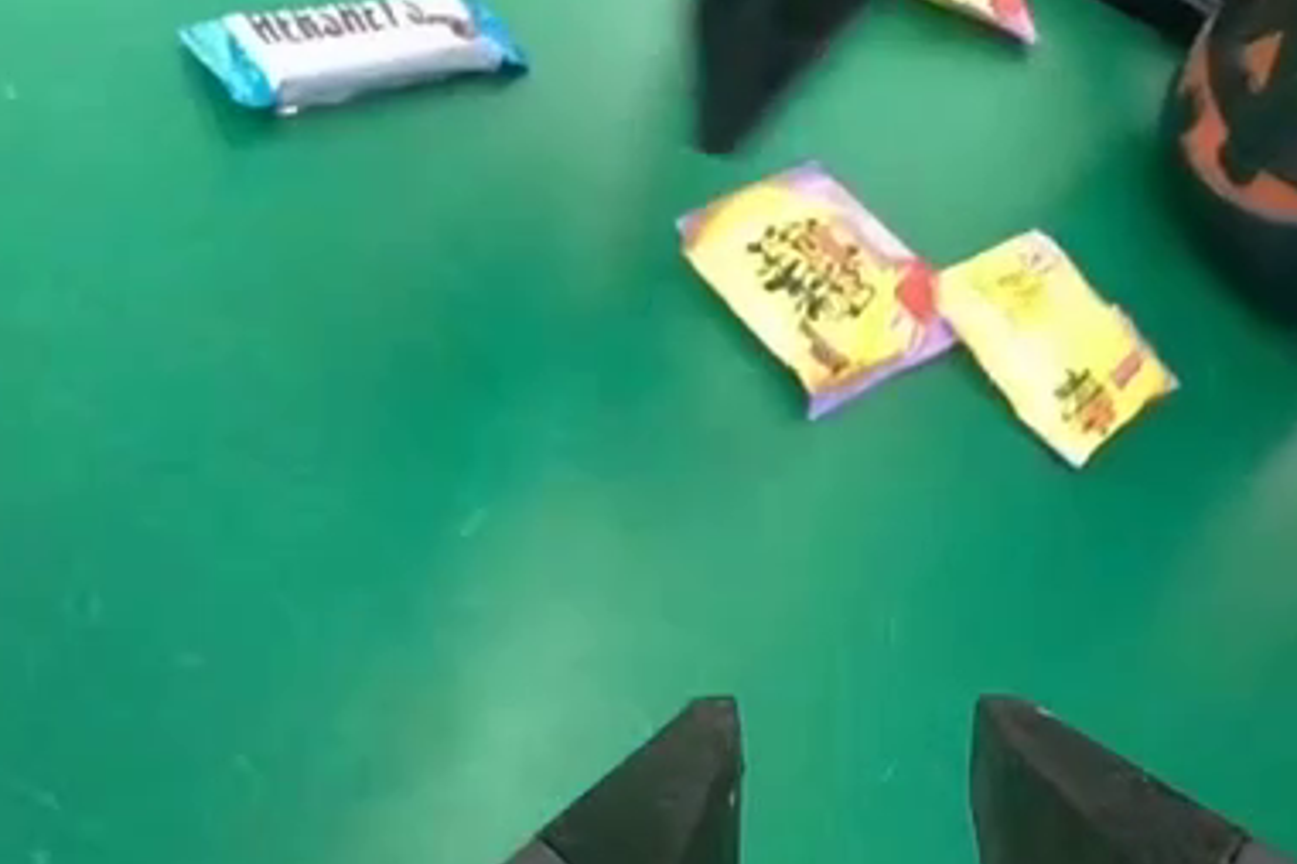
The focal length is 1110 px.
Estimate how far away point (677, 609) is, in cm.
28.3
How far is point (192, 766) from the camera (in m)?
0.225
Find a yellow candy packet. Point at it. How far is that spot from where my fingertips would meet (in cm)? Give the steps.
Where the fingertips would meet: at (870, 752), depth ≈ 11.0 cm
Yellow candy packet: at (1070, 360), depth ≈ 37.4 cm
Ahead = object depth - fingertip depth = 37.4 - 11.0 = 26.4 cm
Right of the fingertips ≈ 9.2 cm
Down from the fingertips ≈ -8.6 cm
Straight-line distance = sqrt(ahead^2 + right^2 + down^2) = sqrt(26.4^2 + 9.2^2 + (-8.6)^2) = 29.2 cm
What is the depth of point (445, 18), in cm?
33.1
